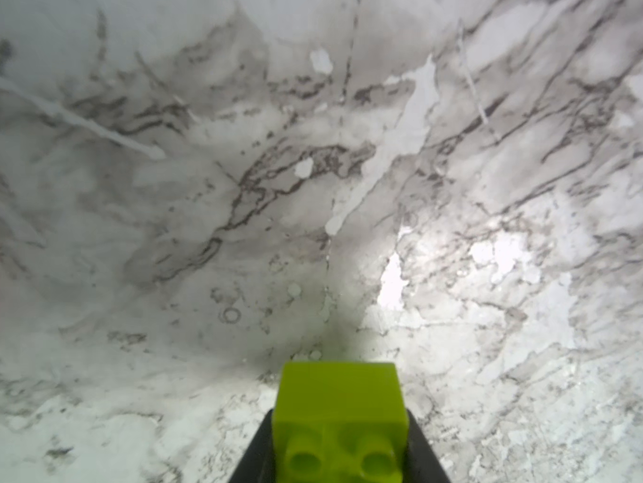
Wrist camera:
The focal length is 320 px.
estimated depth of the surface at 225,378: 10.5 centimetres
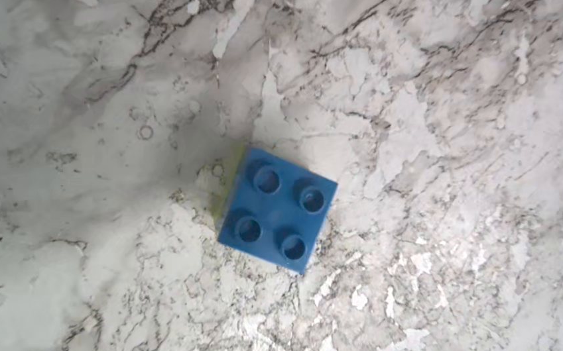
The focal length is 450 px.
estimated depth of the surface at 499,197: 20.1 centimetres
